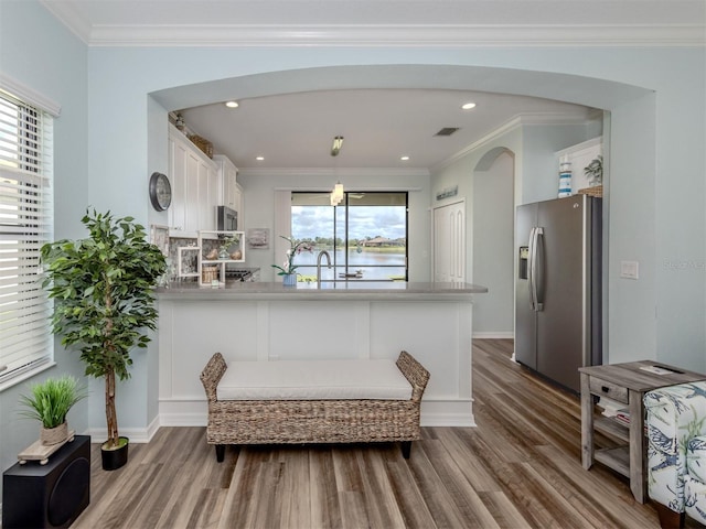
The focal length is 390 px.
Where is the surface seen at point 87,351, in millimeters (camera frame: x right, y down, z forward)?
(-1525, 498, 2250)

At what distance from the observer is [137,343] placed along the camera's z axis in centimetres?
266

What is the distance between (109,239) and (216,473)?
1479mm

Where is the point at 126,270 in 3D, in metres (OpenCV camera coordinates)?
(-1.30, 0.03, 2.24)

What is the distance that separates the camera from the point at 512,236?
550 cm

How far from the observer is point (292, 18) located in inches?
98.2

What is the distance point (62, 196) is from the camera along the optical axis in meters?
2.36

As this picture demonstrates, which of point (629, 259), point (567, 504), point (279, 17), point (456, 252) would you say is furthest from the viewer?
point (456, 252)

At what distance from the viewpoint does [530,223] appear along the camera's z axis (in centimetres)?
411

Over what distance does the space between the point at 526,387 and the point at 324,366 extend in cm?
222

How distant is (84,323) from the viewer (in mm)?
2189

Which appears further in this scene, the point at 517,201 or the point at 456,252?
the point at 456,252

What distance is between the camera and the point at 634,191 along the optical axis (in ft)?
9.51

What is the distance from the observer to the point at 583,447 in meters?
2.34

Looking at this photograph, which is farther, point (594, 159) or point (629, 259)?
point (594, 159)

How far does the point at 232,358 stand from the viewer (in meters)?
2.95

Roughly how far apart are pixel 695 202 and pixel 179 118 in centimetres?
432

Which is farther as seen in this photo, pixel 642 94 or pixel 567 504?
pixel 642 94

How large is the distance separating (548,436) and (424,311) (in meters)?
1.23

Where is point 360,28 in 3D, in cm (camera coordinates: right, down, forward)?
(5, -156, 258)

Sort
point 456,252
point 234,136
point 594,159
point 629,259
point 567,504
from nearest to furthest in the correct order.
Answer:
point 567,504 < point 629,259 < point 594,159 < point 234,136 < point 456,252

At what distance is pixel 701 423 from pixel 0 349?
11.1 ft

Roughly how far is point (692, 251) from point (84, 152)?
13.7ft
